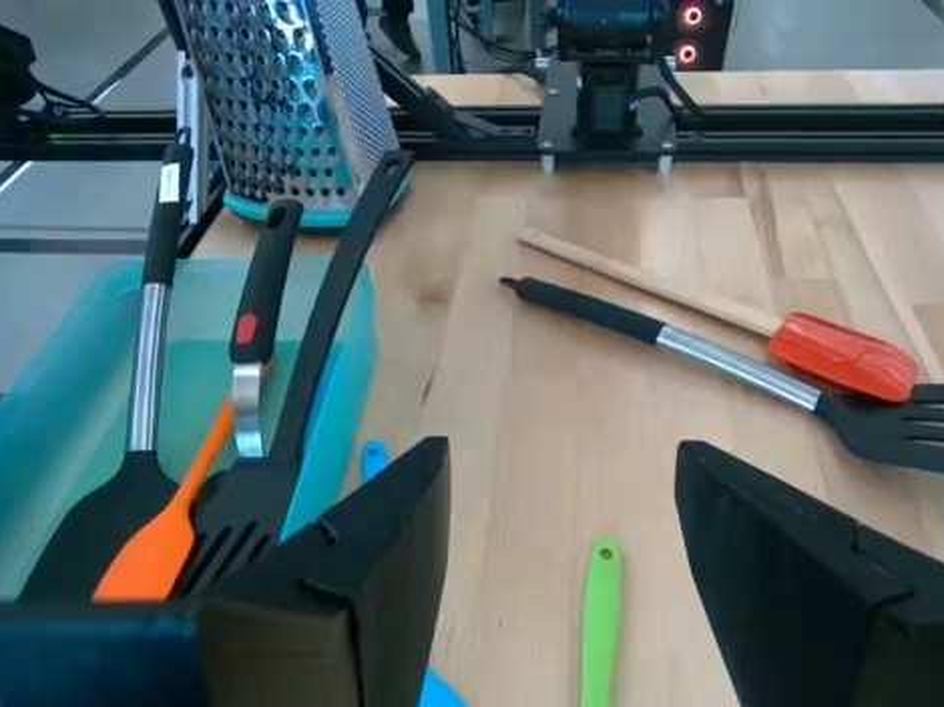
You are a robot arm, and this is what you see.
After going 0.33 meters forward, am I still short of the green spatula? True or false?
false
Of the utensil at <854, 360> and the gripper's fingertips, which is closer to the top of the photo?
the utensil at <854, 360>
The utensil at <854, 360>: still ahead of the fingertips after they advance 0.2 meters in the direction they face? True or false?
true
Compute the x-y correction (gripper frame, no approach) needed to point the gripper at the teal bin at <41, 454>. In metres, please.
left by 0.290 meters, down by 0.134 meters
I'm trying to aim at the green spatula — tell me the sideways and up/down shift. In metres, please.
right by 0.037 meters, down by 0.167 meters
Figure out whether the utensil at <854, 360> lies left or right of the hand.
right
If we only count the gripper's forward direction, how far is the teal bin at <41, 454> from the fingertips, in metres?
0.243 meters
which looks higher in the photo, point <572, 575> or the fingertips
the fingertips
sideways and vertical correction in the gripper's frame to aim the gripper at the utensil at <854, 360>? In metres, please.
right by 0.203 meters, down by 0.087 meters
